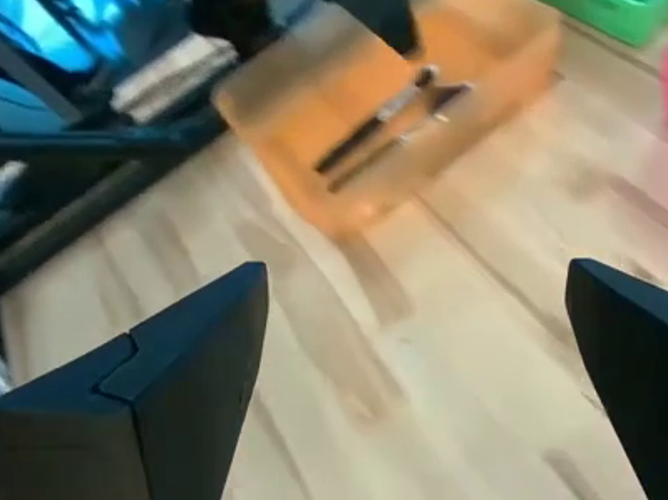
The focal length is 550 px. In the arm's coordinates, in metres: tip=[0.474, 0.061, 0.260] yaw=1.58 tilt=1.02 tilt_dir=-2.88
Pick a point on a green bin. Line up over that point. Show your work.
Green bin: pixel (626, 14)
Going straight down, the gripper lands at: (568, 476)
Offset right in the picture ~ 0.108 m
Offset up in the picture ~ 0.317 m
Picture right, in the arm's axes = (cos(yaw), sin(yaw)) = (cos(1.58), sin(1.58)) = (-0.009, 1.000)
Picture up, in the arm's axes = (-sin(yaw), cos(yaw)) = (-1.000, -0.009)
Move = offset right * picture right + offset up * picture up = 0.108 * (-0.009, 1.000) + 0.317 * (-1.000, -0.009) = (-0.318, 0.105) m
Target = tip + move = (0.474, 0.061) + (-0.318, 0.105) = (0.156, 0.166) m
Distance to move = sqrt((-0.318)**2 + 0.105**2) = 0.335 m
Already lined up (within 0.02 m)? 0.335 >= 0.02, so no
